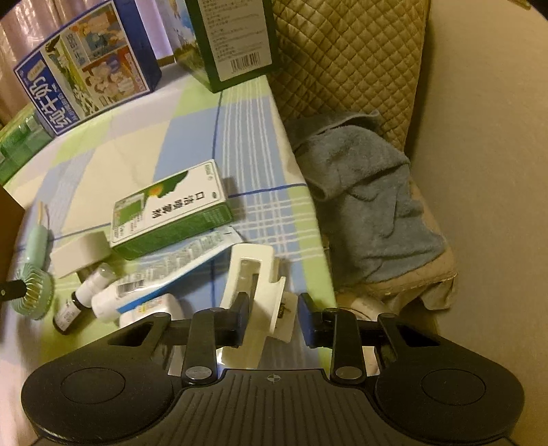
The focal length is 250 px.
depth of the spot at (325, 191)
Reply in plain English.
Roughly 46.8 centimetres.

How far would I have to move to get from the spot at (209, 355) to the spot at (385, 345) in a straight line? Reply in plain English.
Somewhere around 5.5 centimetres.

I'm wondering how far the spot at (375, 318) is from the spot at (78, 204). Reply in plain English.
Around 43.4 centimetres, point to point.

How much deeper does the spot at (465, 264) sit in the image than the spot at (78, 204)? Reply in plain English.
Estimated 29.9 centimetres.

